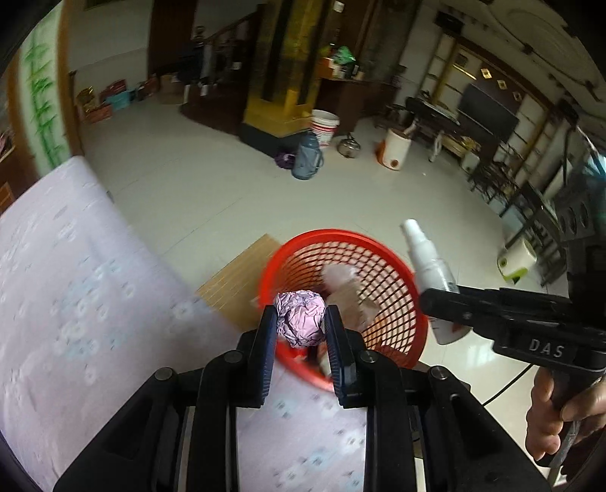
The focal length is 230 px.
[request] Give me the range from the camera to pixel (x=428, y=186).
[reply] Approximately 2294mm.
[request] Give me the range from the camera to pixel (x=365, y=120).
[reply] Approximately 3343mm.
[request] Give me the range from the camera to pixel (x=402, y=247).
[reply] Approximately 1525mm.
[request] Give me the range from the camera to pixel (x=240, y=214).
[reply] Approximately 1407mm.
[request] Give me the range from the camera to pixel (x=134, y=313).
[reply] Approximately 208mm.
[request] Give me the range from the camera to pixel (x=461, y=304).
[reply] Approximately 103mm.
